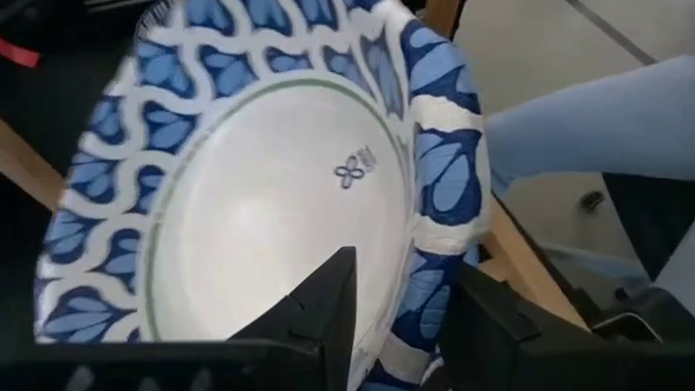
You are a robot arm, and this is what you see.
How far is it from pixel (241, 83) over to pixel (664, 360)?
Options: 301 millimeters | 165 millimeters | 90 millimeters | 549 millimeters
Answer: 165 millimeters
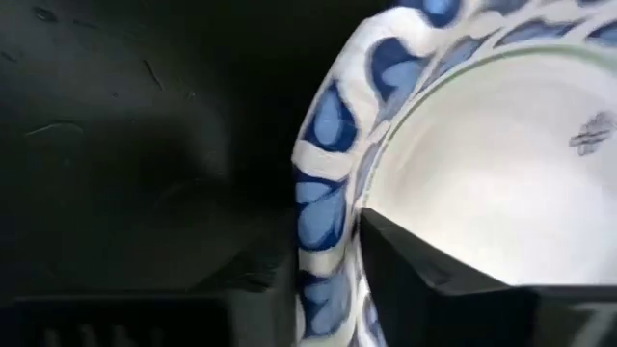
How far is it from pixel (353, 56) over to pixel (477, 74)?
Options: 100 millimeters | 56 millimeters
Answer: 56 millimeters
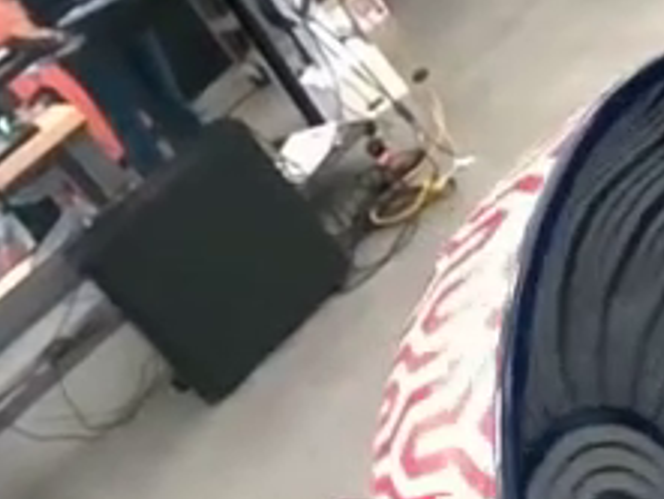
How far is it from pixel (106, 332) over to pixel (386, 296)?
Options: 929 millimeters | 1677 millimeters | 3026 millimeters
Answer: 929 millimeters
